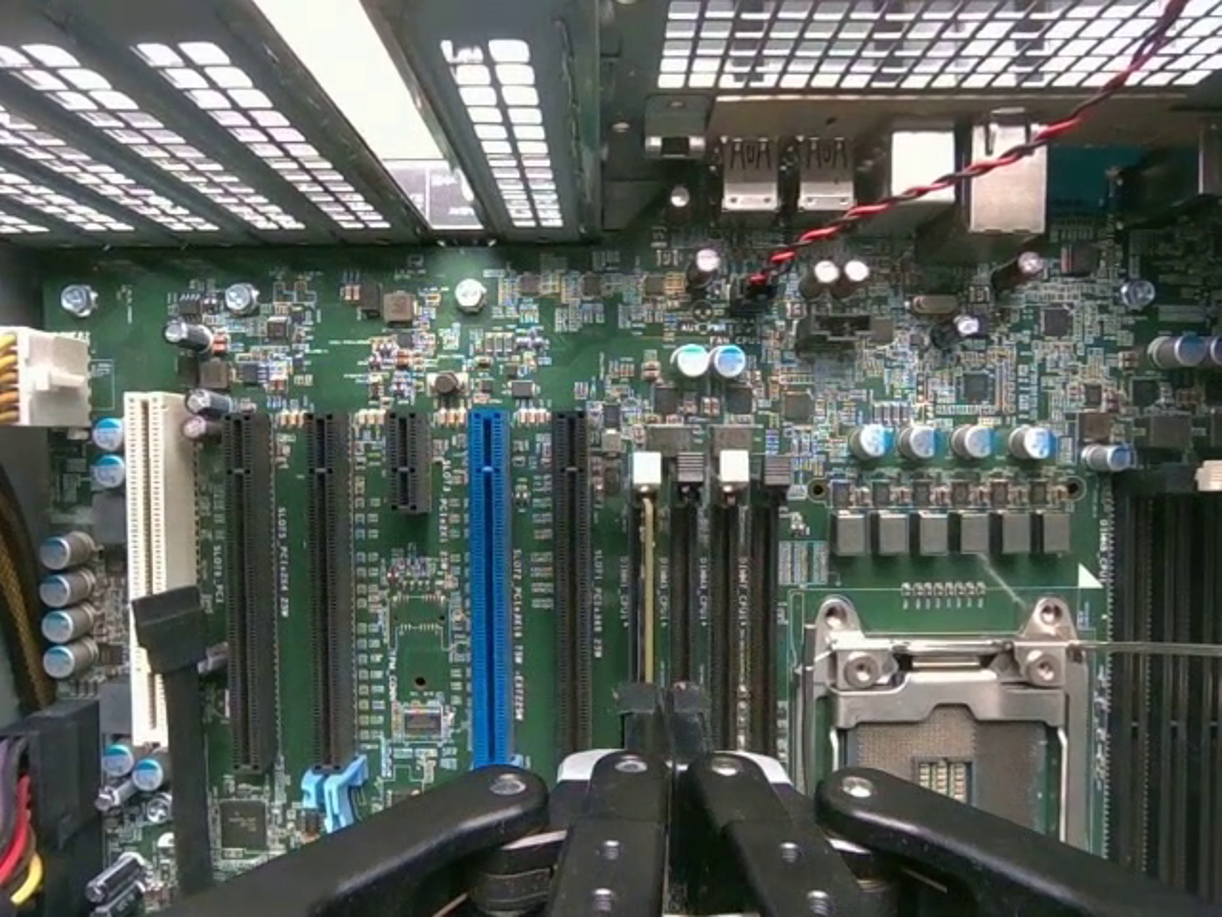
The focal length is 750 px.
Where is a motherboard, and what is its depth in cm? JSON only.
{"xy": [468, 491], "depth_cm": 18.8}
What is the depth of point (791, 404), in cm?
19.1
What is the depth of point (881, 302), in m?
0.192
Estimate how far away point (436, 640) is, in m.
0.194
